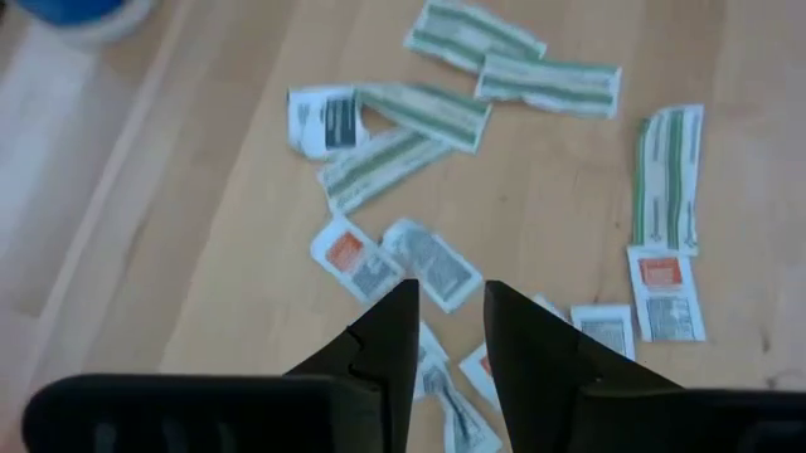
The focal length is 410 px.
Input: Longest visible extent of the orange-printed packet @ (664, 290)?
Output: It's 4.7 centimetres long.
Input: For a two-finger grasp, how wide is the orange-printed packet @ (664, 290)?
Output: Around 3.3 centimetres across.
